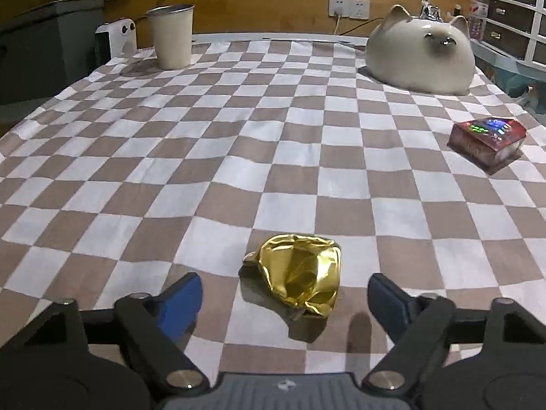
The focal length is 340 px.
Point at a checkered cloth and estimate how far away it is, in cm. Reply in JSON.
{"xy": [241, 148], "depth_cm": 30.1}
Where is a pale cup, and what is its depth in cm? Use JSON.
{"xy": [170, 36], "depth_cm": 49.3}
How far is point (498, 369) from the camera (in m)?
0.055
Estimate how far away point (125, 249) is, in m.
0.198
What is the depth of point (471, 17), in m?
0.993
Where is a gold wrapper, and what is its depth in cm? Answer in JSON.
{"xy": [298, 274], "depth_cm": 16.5}
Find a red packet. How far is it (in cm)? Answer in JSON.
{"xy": [489, 141], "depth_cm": 28.5}
